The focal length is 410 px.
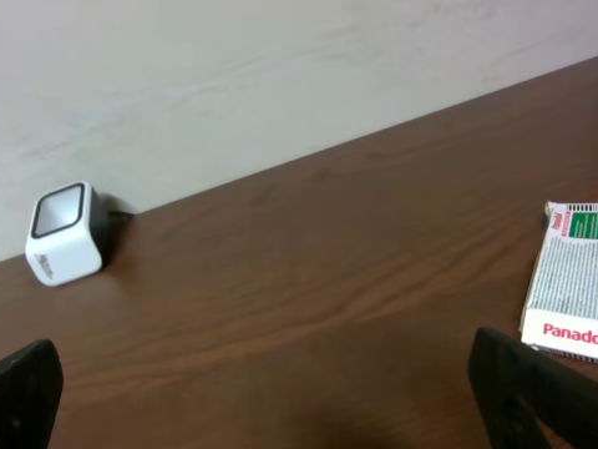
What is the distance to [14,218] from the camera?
571 millimetres

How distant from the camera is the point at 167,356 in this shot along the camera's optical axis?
34.3 cm

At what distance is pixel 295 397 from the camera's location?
28.5 centimetres

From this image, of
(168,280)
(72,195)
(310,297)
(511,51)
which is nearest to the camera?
(310,297)

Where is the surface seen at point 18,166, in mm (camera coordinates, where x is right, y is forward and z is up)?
(-399, 533, 82)

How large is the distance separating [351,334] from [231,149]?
345 mm

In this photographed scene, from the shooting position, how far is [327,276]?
0.381 m

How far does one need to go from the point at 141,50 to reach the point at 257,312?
36.0 centimetres

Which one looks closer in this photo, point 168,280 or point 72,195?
point 168,280

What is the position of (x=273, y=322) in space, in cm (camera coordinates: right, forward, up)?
(-2.3, 34.8, -8.4)

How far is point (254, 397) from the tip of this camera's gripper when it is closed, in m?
0.219

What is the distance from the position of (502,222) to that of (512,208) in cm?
2.2

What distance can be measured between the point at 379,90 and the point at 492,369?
52.3cm

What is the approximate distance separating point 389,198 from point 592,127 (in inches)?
9.00

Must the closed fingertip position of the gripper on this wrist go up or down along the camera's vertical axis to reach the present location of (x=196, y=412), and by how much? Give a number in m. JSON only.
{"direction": "down", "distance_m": 0.104}

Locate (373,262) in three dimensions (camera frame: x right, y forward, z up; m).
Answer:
(0.067, 0.380, -0.035)

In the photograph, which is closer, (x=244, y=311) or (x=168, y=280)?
(x=244, y=311)

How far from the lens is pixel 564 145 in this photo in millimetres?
451

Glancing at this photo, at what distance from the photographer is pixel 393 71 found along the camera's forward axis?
554 mm

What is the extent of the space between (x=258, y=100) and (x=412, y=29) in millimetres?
216

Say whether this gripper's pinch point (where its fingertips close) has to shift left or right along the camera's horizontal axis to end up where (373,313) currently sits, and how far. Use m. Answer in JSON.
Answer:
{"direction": "right", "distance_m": 0.068}

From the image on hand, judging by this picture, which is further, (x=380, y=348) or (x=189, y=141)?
(x=189, y=141)

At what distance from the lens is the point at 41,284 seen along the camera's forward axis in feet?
1.649

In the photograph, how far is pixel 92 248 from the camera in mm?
465

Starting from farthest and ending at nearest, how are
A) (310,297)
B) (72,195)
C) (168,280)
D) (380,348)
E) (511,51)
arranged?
(511,51) → (72,195) → (168,280) → (310,297) → (380,348)

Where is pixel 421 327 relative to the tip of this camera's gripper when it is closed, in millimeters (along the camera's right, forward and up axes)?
(100, 215, -42)

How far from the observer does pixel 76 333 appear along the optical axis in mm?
400
